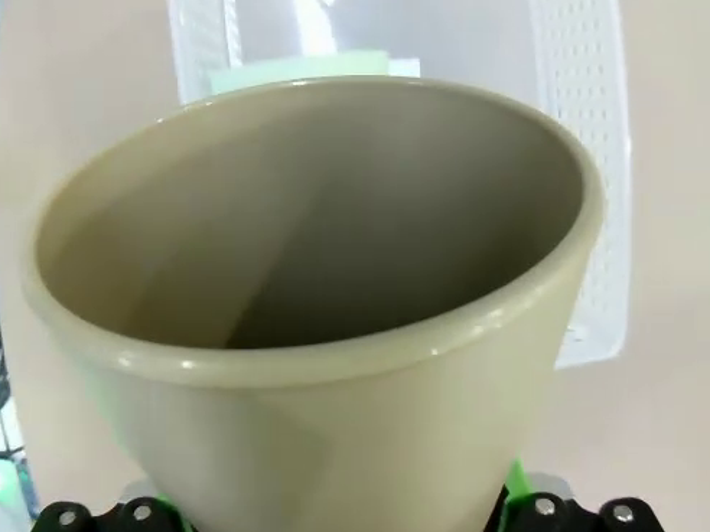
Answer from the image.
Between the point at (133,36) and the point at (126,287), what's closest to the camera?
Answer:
point at (126,287)
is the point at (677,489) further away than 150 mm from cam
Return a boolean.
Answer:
True
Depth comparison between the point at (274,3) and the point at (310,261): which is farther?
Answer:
point at (274,3)
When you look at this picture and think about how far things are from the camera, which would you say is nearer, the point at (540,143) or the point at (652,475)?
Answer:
point at (540,143)
